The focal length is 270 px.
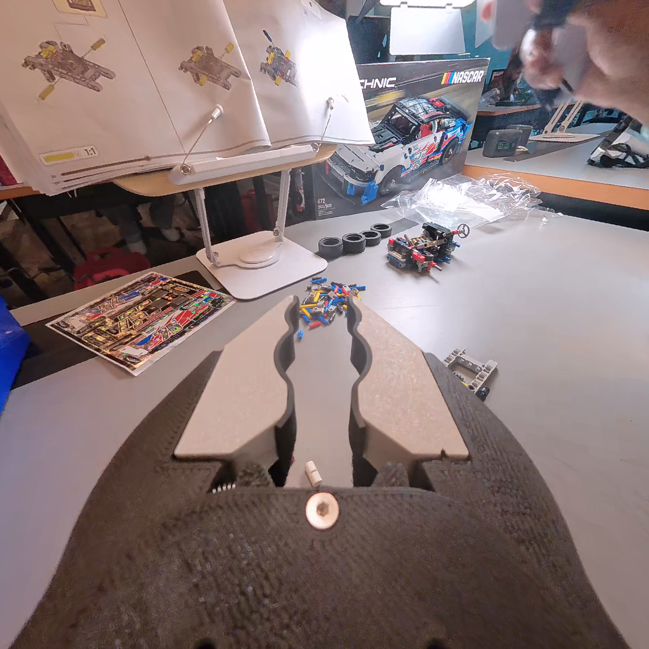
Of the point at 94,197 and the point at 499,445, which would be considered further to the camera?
the point at 94,197

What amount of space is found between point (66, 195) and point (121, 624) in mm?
1716

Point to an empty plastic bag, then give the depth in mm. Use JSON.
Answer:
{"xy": [467, 200], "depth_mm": 570}

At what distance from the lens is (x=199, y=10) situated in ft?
0.975

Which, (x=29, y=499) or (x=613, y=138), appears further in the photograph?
(x=613, y=138)

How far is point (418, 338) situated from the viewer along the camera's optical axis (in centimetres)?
31.7

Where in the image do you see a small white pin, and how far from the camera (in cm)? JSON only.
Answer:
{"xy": [312, 473], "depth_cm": 20.3}

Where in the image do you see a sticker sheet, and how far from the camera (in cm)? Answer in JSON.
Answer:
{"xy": [140, 317], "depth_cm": 37.2}

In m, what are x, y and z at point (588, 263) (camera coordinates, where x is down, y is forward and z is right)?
(-0.096, 0.425, 0.412)

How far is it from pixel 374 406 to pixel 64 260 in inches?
78.98

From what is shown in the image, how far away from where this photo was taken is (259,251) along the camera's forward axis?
48.6cm

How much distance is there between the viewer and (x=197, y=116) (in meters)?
0.314

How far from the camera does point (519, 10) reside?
0.232 meters

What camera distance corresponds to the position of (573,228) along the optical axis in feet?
1.722

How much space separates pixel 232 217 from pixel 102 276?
0.850 meters

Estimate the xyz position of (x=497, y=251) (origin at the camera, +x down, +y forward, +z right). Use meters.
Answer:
(-0.127, 0.473, 0.301)

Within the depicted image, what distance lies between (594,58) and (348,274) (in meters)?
0.319

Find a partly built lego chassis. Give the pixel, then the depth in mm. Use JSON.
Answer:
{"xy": [423, 251], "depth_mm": 431}

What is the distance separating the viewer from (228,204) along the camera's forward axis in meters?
1.804

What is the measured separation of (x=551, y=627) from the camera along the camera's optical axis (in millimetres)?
38

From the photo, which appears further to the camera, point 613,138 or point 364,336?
point 613,138

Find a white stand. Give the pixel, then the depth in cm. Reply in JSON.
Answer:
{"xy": [261, 261], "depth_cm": 46.2}
